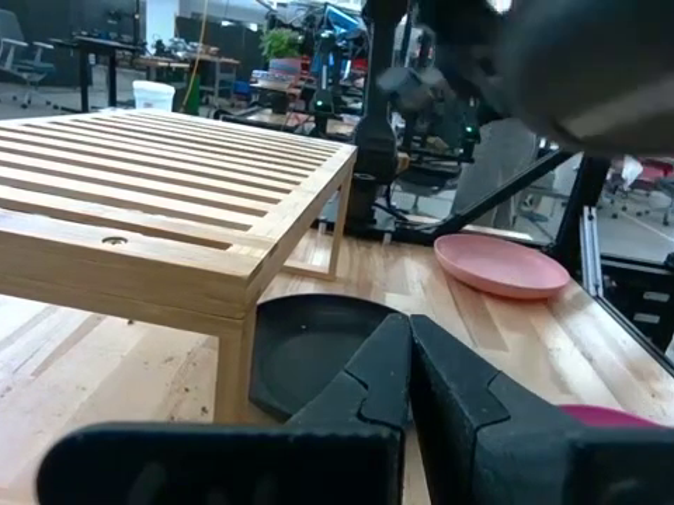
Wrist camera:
far object point x=365, y=254 vs point x=551, y=414	point x=365, y=254
point x=528, y=324 camera distance	537 mm
point x=339, y=403 depth (from camera)	64 mm
